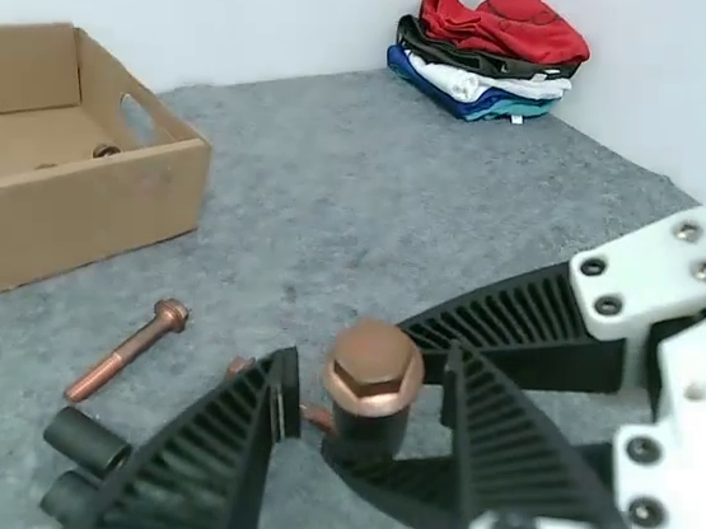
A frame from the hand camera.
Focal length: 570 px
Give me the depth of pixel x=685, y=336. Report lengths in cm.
11 cm

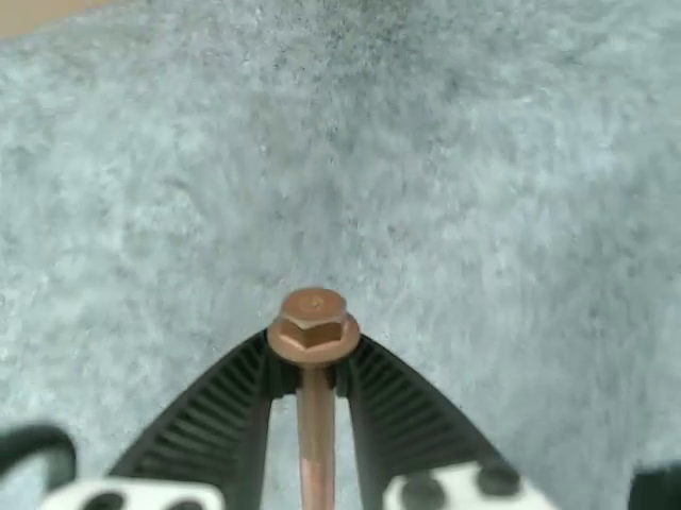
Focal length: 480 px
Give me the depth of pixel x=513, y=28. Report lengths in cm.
23 cm

